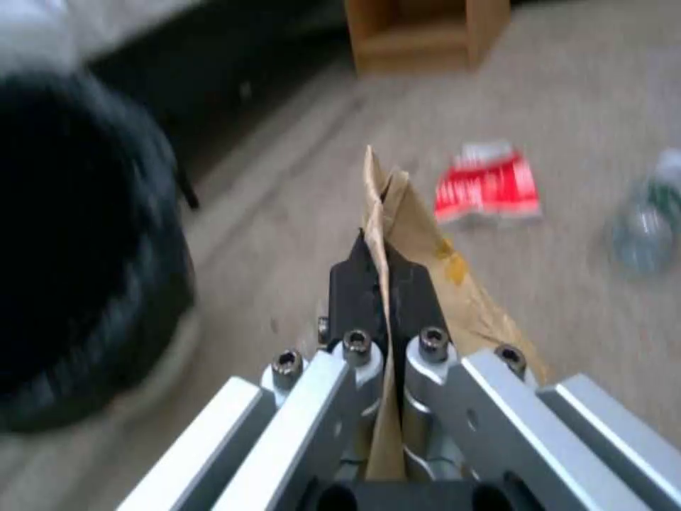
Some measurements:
### Could you tell me how far apart the point at (432, 412) and the point at (119, 128) really are?
A: 32.5 cm B: 71.2 cm C: 155.8 cm
A

### Depth to the point at (119, 128), please.
A: 10.2 cm B: 17.5 cm C: 30.0 cm
C

### Figure out whether the point at (252, 118) or the point at (579, 162) is nearer the camera.
A: the point at (252, 118) B: the point at (579, 162)
B

### Which lies at the greater depth: the point at (331, 121) or the point at (223, 426)?
A: the point at (331, 121) B: the point at (223, 426)
A

### depth of the point at (432, 412)
A: 8.8 cm B: 5.9 cm C: 13.1 cm D: 4.0 cm
A

### Work out how far the point at (660, 155) is from the camera's viewpoint.
A: 48.5 cm B: 72.7 cm
A

### Find the real distance, not the image one, between the point at (660, 155) and the point at (223, 426).
A: 64.6 cm B: 123.0 cm C: 17.8 cm D: 33.9 cm
A

### Using depth, how far is the point at (579, 162) from the point at (252, 118)?
A: 87.1 cm B: 172.4 cm
A

